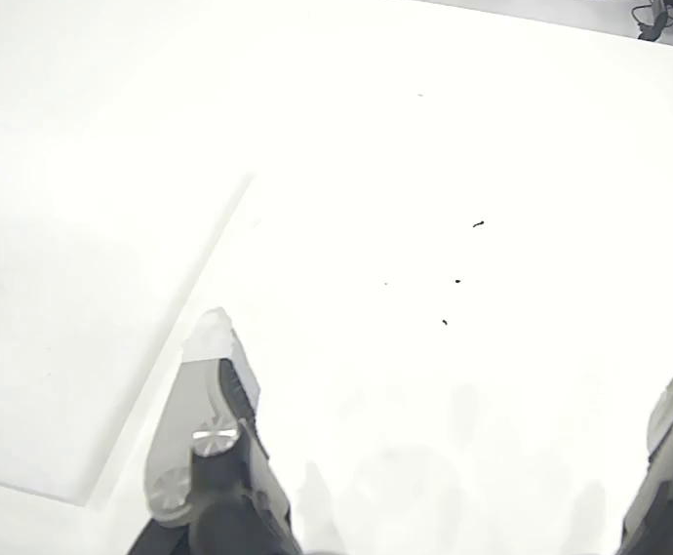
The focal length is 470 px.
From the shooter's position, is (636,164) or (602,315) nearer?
(602,315)

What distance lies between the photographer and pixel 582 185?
28.5 centimetres

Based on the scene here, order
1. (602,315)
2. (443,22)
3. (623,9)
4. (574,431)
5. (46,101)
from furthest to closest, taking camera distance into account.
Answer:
(623,9), (443,22), (46,101), (602,315), (574,431)

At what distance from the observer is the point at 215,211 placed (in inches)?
11.35

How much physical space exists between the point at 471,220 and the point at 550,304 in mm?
71

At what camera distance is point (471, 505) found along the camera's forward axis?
18.6 centimetres

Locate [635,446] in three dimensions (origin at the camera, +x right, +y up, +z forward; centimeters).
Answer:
(13.8, -7.9, 19.1)

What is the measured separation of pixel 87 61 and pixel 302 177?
21.4 centimetres

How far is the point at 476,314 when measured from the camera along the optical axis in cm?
23.7

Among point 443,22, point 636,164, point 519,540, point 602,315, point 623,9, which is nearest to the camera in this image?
point 519,540

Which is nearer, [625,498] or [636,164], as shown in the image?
[625,498]

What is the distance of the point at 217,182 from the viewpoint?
11.91 inches

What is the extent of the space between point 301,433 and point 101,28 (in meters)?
0.386

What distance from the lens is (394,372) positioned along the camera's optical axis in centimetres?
22.3

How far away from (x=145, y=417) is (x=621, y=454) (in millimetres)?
215

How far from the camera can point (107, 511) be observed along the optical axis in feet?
0.653

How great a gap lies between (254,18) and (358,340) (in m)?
0.328

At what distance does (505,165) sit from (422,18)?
7.91 inches

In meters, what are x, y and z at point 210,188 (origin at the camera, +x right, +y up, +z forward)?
(-0.073, 0.054, 0.300)

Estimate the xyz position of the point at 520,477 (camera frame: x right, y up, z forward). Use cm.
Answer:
(8.0, -8.8, 19.0)

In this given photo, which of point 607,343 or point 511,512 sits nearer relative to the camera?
point 511,512

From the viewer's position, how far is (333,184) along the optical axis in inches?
11.67

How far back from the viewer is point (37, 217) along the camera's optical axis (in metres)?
0.292
